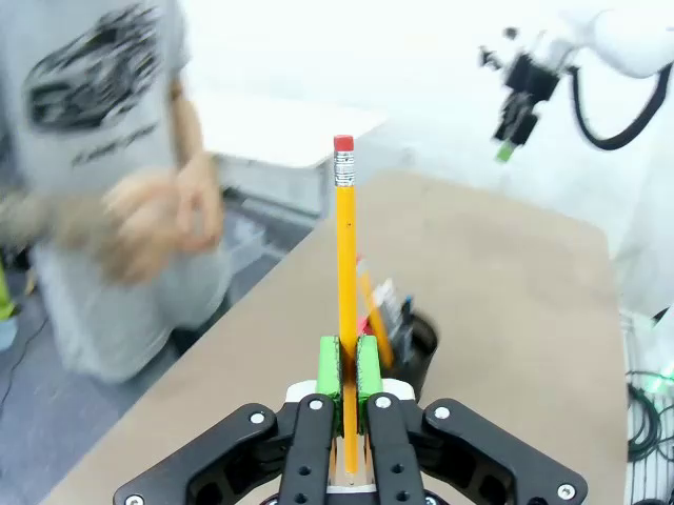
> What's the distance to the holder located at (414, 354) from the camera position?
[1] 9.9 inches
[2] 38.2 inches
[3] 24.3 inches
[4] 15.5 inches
4
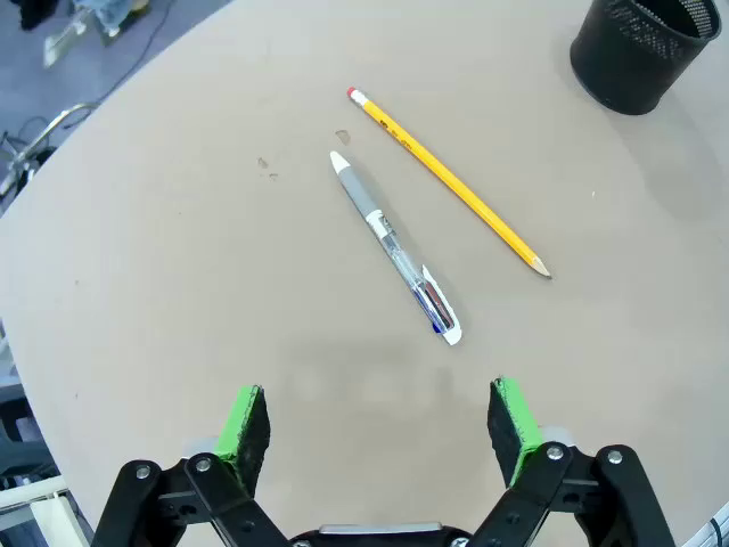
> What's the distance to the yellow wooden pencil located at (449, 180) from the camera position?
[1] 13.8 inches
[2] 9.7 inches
2
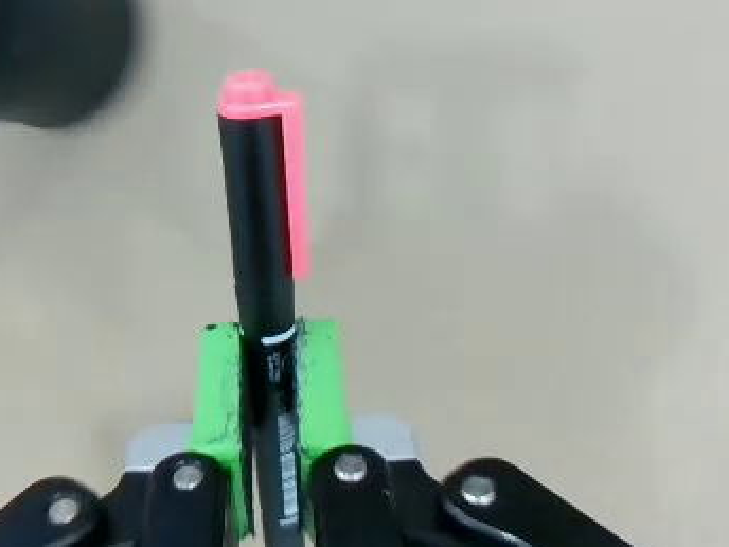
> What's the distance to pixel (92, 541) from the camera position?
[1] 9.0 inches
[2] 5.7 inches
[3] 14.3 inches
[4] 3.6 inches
4
